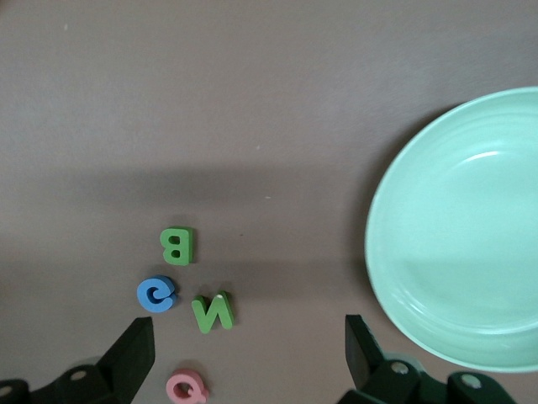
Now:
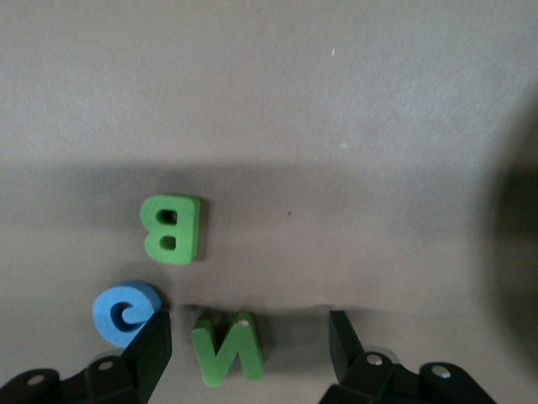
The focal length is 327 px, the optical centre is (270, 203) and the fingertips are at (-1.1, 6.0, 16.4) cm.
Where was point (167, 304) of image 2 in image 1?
[178, 287]
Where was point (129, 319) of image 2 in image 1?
[156, 296]
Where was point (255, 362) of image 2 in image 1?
[227, 318]
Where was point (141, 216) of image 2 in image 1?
[160, 240]
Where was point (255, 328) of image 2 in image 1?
[226, 298]
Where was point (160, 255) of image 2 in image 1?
[172, 260]
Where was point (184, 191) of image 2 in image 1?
[183, 225]
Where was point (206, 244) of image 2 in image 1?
[197, 253]
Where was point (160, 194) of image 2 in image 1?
[170, 228]
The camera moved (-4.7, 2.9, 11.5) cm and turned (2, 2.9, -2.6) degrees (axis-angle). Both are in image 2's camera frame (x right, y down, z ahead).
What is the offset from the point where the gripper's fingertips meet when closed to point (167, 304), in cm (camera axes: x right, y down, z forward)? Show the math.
Match in image 1: (178, 287)
Lens distortion: small, but the shift is too small to rely on once the turn is undone
Depth ≈ 15.9 cm
Right of the camera = (x - centre x) * depth / focal length = (167 - 270) * 15.9 / 327 = -5.0 cm
Down from the camera = (y - centre y) * depth / focal length = (304 - 203) * 15.9 / 327 = 4.9 cm
From the fingertips = (right, down, depth) - fingertips = (-5.0, 4.9, 15.9) - (-1.1, 6.0, 16.4) = (-3.9, -1.1, -0.5) cm
Between the fingers? maybe
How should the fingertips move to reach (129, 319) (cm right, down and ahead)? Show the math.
Match in image 1: (156, 296)
Lens distortion: small
Corrected for the turn = (156, 296) rotated by (-2, -2.9, 2.6) degrees = (131, 305)
Shift in y = 305 - 319 = -14 px
Pixels from centre = 305 - 203 = 102 px
Depth = (focal length * move down - pixels from centre * move ahead) / shift = (327 * 2.9 - 102 * 11.5) / (-14) = (948.3 - 1173) / (-14) = -224.7 / (-14) = 16.1 cm
Right of the camera ≈ -7.1 cm
Down from the camera ≈ 5.8 cm
From the fingertips = (right, down, depth) - fingertips = (-7.1, 5.8, 16.1) - (-1.1, 6.0, 16.4) = (-6.0, -0.2, -0.3) cm
Between the fingers? no
